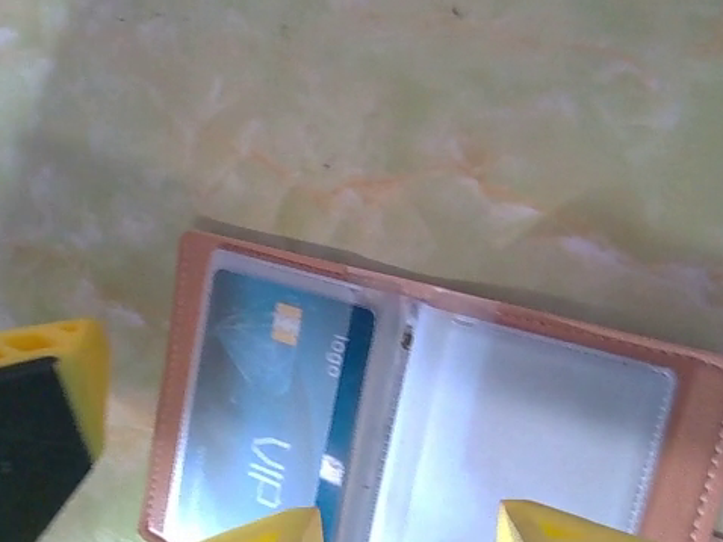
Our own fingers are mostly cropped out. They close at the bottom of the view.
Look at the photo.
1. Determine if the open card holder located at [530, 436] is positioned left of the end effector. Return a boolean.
False
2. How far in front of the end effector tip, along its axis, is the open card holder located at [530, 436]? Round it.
0.05 m.
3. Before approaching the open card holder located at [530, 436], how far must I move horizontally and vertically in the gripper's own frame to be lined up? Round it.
0.03 m to the right, 0.02 m down.
